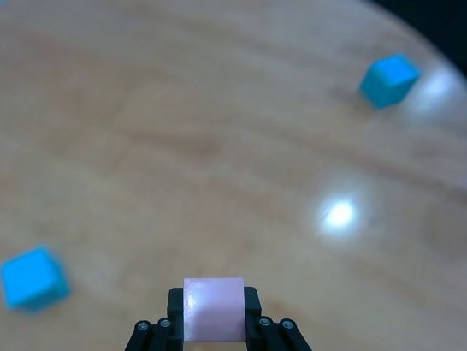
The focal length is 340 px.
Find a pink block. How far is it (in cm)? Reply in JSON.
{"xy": [214, 301], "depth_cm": 16.3}
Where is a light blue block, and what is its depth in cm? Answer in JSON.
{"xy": [390, 77], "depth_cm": 28.6}
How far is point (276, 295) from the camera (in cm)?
23.5
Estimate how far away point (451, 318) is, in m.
0.223
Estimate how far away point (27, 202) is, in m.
0.276
